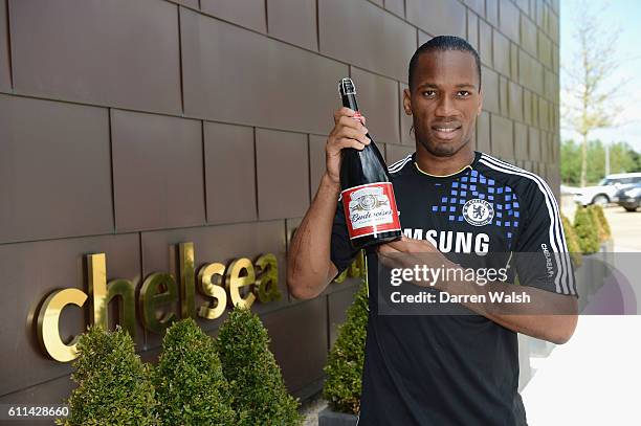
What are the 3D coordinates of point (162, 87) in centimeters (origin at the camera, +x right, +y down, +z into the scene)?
(-88, -70, 346)

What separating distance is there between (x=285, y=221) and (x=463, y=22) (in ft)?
16.2

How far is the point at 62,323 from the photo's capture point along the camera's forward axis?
286cm

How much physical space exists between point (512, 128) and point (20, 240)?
910 centimetres

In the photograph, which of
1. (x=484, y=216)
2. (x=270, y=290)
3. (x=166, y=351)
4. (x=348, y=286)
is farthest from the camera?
(x=348, y=286)

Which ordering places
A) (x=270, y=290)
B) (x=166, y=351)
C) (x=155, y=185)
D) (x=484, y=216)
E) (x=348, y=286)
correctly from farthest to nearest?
(x=348, y=286) > (x=270, y=290) > (x=155, y=185) > (x=166, y=351) > (x=484, y=216)

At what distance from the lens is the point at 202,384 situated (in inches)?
100

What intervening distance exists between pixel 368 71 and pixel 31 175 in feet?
12.1

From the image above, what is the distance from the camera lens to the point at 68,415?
2.87 metres

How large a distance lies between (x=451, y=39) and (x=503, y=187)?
0.43m

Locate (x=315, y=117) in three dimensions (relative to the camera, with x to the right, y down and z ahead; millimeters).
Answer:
(-38, -761, 4949)

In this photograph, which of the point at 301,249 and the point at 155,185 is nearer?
the point at 301,249

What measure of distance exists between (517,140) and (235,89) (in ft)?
25.8

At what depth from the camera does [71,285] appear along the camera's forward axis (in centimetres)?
290

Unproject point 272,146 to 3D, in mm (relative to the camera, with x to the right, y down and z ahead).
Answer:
(-340, -478, 4422)

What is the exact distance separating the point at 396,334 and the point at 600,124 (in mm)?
32130

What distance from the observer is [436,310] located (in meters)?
1.64

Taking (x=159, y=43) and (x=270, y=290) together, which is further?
(x=270, y=290)

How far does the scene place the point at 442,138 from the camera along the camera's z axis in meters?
1.70

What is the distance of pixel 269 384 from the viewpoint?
300 cm

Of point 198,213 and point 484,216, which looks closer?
point 484,216

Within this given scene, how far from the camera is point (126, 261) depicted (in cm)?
319

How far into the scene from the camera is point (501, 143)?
32.2ft
